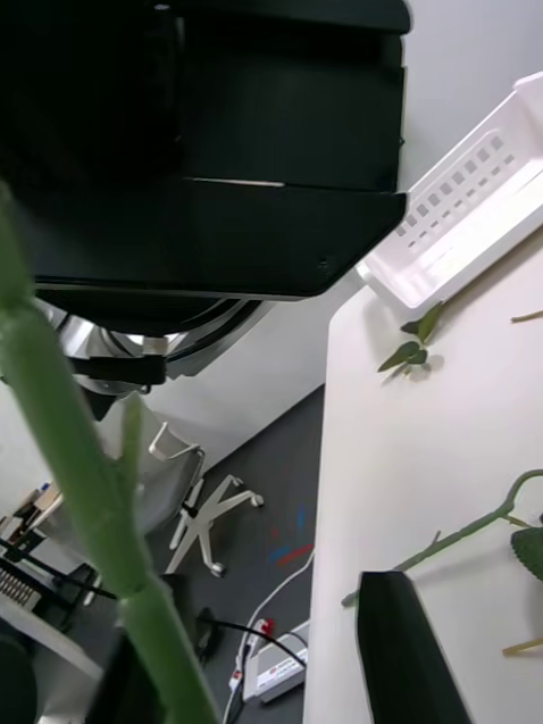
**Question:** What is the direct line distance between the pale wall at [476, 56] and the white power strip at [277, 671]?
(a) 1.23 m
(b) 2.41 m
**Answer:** b

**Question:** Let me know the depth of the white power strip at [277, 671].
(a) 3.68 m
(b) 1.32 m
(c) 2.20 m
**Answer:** b

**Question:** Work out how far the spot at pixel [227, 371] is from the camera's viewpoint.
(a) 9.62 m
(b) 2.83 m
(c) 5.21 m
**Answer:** b

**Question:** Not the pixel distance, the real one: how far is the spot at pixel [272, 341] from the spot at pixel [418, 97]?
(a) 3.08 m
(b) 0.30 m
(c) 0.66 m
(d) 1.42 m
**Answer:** d

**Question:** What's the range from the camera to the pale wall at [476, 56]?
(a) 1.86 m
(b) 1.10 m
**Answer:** a

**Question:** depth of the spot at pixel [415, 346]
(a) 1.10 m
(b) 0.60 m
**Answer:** b

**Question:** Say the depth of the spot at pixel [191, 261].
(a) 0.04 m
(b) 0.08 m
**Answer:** b

